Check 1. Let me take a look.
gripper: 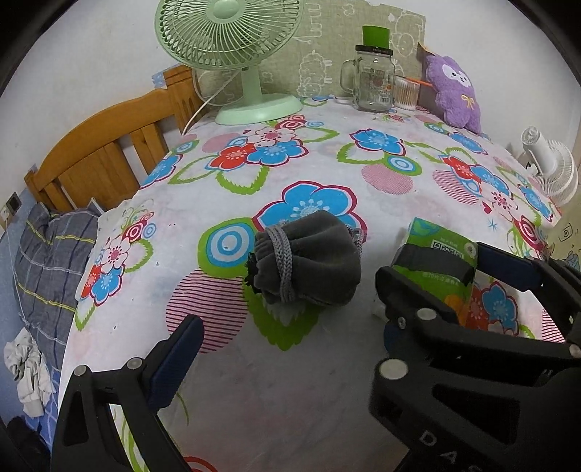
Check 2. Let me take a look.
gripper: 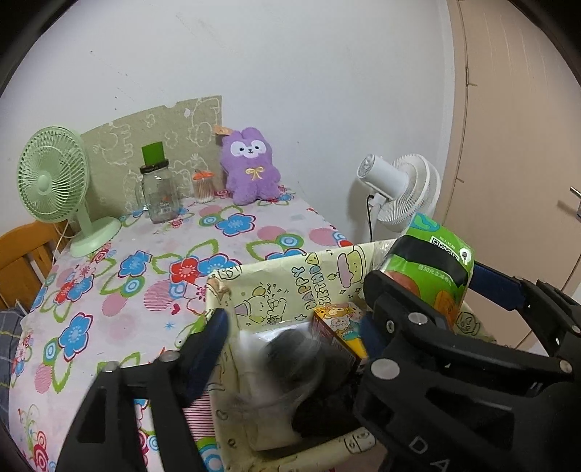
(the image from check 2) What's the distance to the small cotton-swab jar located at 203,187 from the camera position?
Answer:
52.0 cm
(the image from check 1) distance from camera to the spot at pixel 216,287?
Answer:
13.8 cm
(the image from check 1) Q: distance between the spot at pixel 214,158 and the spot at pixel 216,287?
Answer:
19.1 cm
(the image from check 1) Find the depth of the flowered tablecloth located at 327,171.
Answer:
21.2 cm
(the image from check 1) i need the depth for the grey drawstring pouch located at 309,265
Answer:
10.3 cm
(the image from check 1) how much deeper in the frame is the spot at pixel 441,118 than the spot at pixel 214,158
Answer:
10.7 cm
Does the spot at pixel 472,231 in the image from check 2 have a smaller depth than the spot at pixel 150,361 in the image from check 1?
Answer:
no
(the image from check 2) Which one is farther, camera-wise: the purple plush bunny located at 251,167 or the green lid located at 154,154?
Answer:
the purple plush bunny
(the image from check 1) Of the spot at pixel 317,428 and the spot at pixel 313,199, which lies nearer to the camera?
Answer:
the spot at pixel 317,428
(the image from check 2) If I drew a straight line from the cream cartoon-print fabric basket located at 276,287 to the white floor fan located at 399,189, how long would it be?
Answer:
61.6 cm
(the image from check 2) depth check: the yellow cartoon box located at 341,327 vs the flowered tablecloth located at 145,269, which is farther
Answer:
the flowered tablecloth
